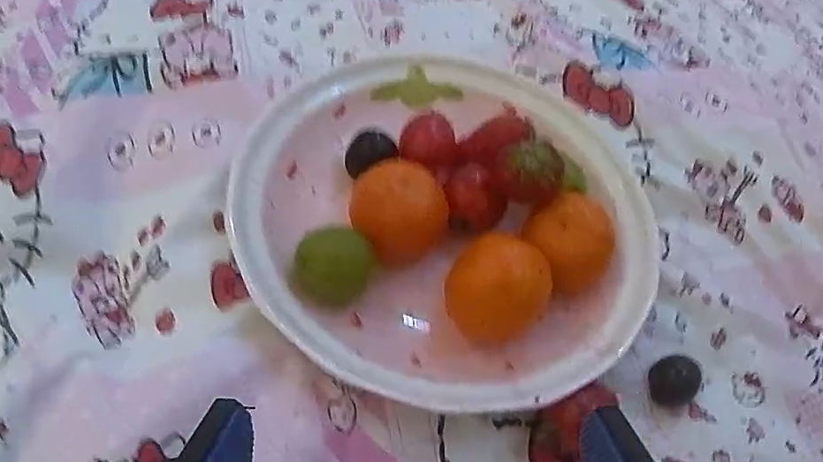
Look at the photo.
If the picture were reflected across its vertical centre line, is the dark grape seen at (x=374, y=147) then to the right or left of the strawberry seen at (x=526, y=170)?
right
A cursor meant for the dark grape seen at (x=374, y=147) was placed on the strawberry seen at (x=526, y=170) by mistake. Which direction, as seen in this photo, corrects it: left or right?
left
